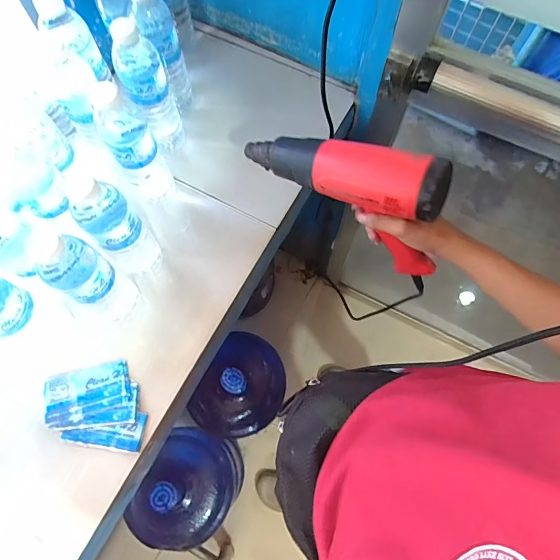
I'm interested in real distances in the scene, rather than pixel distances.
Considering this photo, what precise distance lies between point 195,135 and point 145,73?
0.503 feet

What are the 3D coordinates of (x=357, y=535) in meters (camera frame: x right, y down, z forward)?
(0.064, 0.211, 0.341)

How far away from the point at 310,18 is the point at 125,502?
30.57 inches

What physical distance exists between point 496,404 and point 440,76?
0.382m

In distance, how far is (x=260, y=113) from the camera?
0.696 metres

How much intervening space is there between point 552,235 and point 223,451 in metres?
1.396

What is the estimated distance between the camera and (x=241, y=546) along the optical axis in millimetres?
1229

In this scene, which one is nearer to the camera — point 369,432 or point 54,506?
point 369,432

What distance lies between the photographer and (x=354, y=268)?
4.329ft

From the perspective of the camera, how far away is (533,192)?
60.50 inches

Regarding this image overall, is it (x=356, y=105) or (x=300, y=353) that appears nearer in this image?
(x=356, y=105)

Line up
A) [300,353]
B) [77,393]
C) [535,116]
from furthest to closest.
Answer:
[300,353]
[77,393]
[535,116]

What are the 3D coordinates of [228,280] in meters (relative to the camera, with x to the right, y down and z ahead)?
(-0.074, 0.000, 0.597)

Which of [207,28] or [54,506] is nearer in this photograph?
[54,506]

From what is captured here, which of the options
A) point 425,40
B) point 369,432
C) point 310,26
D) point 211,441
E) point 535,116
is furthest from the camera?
point 211,441

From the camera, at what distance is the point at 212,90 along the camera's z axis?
27.38 inches

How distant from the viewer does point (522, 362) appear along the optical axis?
1.273m

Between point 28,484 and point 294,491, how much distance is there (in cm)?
33.5

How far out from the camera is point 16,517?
0.502 meters

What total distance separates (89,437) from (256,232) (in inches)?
13.87

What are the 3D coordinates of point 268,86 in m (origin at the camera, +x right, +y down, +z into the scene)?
(-0.019, -0.342, 0.715)

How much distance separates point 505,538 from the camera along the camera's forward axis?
210mm

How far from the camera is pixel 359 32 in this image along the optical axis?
0.641 m
